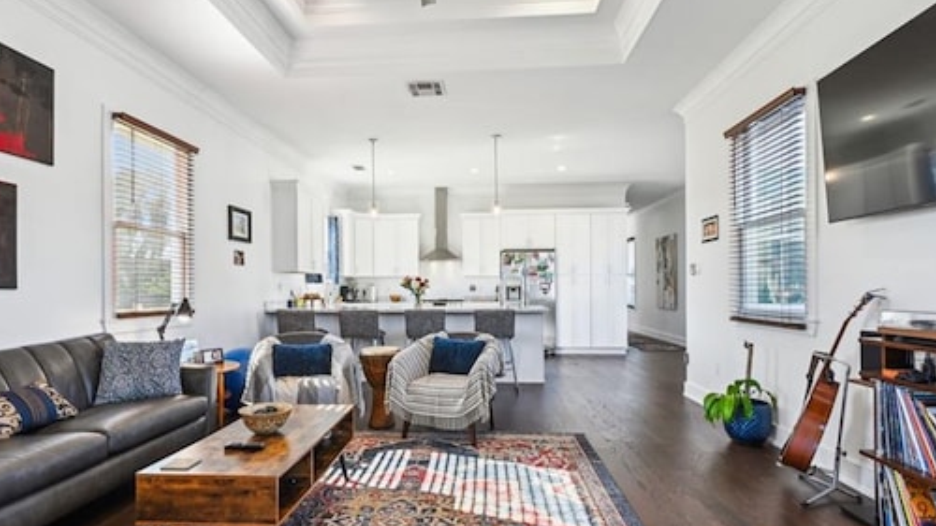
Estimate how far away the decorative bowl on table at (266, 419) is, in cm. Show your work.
Opposite edges: (239, 415), (292, 411)
Actual size ≈ 24.8 cm
Apparent size = √((292 - 239)² + (415 - 411)²) = 53 px
Focal length ≈ 510 px
Depth = focal length × actual size / apparent size = 510 × 24.8 / 53 = 238.6 cm
